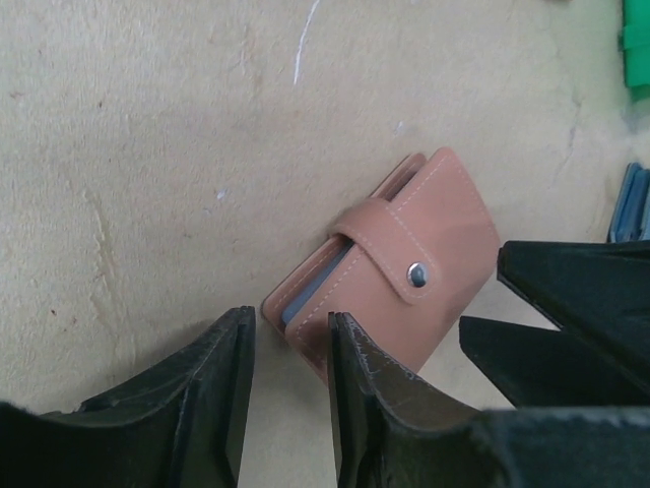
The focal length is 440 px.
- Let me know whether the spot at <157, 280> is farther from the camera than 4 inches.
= yep
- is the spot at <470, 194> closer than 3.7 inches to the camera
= nope
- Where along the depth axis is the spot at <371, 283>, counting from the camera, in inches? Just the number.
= 6.5
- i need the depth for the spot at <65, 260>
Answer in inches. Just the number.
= 5.2
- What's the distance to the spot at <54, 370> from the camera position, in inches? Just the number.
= 5.2
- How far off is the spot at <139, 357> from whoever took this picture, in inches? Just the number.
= 5.7
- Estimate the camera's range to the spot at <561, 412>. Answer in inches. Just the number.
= 1.3
